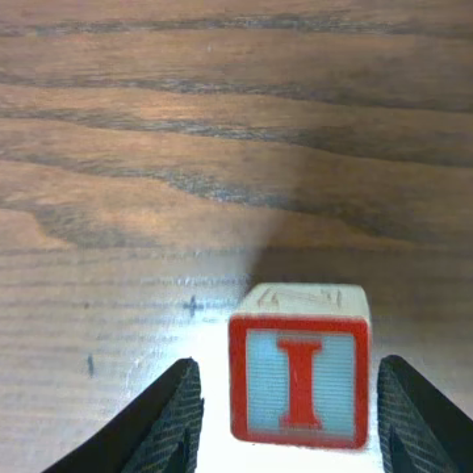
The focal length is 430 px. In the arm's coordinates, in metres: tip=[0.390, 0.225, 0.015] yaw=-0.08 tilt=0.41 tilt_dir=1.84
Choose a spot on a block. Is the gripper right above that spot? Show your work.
Block: at (301, 330)
Where the gripper would land: (282, 391)
Gap right in the picture ≈ 0.005 m
Gap up in the picture ≈ 0.015 m
Picture right, in the arm's axes = (cos(yaw), sin(yaw)) = (cos(-0.08), sin(-0.08)) = (0.997, -0.080)
Picture up, in the arm's axes = (-sin(yaw), cos(yaw)) = (0.080, 0.997)
Move = gap right × picture right + gap up × picture up = 0.005 × (0.997, -0.080) + 0.015 × (0.080, 0.997) = (0.006, 0.015) m
New position = tip + move = (0.390, 0.225) + (0.006, 0.015) = (0.396, 0.240) m
Distance to move = √(0.006² + 0.015²) = 0.016 m
Lined up (within 0.02 m)? 0.016 < 0.02, so yes
